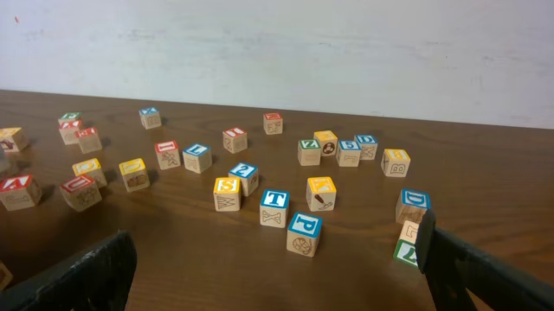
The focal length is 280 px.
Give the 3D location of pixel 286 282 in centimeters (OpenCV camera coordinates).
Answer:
(1.1, 12.3, 26.8)

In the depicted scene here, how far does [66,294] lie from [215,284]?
225 mm

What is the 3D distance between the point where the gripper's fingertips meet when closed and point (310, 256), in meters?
0.213

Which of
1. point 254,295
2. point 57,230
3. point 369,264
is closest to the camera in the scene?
point 254,295

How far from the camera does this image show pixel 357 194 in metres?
0.382

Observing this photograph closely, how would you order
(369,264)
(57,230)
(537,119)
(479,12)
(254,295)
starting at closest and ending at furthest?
(254,295), (369,264), (57,230), (479,12), (537,119)

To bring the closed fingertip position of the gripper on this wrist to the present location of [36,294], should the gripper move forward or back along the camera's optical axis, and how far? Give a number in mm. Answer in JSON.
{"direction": "back", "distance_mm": 38}

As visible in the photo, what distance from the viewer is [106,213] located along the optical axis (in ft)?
1.117

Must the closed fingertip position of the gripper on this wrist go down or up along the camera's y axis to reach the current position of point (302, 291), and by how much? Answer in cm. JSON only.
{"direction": "down", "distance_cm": 9.3}

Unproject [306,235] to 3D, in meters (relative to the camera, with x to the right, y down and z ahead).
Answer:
(0.032, 0.080, 0.278)

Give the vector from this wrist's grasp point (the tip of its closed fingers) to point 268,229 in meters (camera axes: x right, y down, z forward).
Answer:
(-0.006, 0.052, 0.230)

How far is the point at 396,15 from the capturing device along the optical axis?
19.73 inches

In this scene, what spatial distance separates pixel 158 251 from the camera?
0.968 ft

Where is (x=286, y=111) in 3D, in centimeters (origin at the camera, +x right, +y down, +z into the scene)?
(2.6, -9.3, 61.5)

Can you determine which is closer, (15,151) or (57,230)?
(57,230)

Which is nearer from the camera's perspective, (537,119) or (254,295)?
(254,295)

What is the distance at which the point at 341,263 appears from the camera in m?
0.288

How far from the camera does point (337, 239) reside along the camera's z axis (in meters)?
0.314

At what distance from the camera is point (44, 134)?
1.669ft

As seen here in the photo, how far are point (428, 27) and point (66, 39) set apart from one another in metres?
0.746

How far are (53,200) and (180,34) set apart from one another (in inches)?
15.11

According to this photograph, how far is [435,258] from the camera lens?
3.25 inches

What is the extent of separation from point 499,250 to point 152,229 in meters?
0.393

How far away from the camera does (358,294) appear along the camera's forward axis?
10.20 inches

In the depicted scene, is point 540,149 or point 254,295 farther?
point 540,149

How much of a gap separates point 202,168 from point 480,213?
38.1 cm

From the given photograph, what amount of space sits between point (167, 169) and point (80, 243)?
0.148 metres
